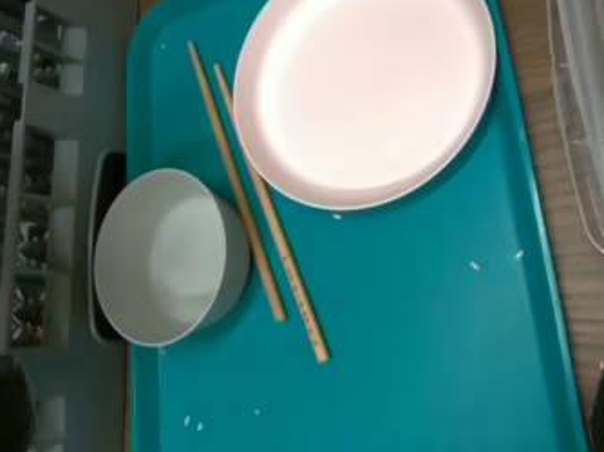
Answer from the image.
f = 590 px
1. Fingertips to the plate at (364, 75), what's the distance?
Approximately 327 mm.
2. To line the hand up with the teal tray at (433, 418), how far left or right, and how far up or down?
71 mm to the right, then 198 mm down.
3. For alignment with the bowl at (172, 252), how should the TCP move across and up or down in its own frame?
107 mm to the left, then 171 mm down.
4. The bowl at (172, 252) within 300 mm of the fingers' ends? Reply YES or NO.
NO.
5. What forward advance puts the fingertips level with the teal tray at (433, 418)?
Approximately 179 mm.
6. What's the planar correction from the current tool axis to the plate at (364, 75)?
36 mm to the right, then 34 mm down.
